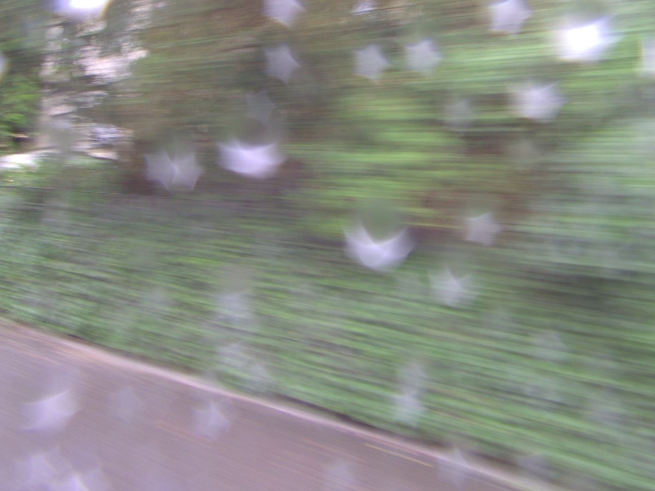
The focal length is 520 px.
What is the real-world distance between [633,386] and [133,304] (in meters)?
4.66

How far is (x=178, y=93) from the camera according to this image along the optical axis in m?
4.04

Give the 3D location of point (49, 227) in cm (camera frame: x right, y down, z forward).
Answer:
(-360, -23, 676)

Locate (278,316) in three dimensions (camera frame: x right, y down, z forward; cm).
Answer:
(-45, 63, 481)

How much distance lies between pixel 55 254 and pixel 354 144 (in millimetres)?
4246

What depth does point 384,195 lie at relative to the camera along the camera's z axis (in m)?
4.16

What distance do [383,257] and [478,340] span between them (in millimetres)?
1038

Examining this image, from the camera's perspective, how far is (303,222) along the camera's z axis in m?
6.38

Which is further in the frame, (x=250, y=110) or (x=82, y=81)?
(x=82, y=81)

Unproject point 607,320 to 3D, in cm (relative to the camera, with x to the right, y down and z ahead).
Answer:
(186, 48, 349)

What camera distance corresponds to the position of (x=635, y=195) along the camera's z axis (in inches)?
111

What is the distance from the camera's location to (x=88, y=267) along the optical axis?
20.2ft

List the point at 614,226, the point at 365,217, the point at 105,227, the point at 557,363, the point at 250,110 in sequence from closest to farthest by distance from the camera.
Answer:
the point at 614,226
the point at 557,363
the point at 365,217
the point at 250,110
the point at 105,227

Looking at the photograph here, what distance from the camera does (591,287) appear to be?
3639mm

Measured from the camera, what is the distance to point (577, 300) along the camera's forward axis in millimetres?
3643

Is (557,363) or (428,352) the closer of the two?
(557,363)

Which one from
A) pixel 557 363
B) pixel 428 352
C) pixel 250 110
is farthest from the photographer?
pixel 250 110

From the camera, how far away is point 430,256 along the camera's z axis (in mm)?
4375

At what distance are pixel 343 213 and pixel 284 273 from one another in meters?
0.88

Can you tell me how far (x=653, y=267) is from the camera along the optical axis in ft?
10.0

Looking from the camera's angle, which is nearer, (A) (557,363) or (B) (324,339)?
(A) (557,363)

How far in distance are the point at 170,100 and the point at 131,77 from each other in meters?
0.65

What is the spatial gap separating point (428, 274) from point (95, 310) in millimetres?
3826
